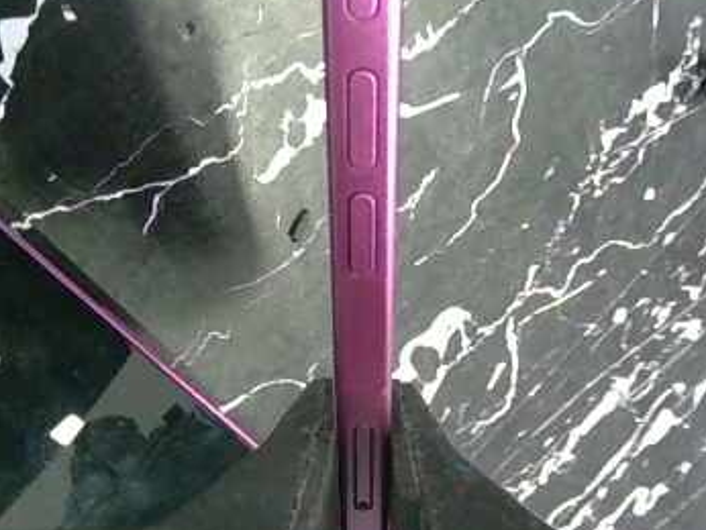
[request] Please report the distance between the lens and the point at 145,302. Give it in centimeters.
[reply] The point at 145,302 sits about 19.6 cm away.
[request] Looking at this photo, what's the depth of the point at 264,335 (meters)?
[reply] The camera is 0.218 m from the point at 264,335.
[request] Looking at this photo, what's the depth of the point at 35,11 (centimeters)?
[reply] 16.2 cm from the camera.
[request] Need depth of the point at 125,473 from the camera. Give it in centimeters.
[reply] Looks like 20.6 cm.
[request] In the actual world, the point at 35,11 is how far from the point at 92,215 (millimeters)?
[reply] Looks like 44 mm.
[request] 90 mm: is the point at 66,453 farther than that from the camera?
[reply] Yes.
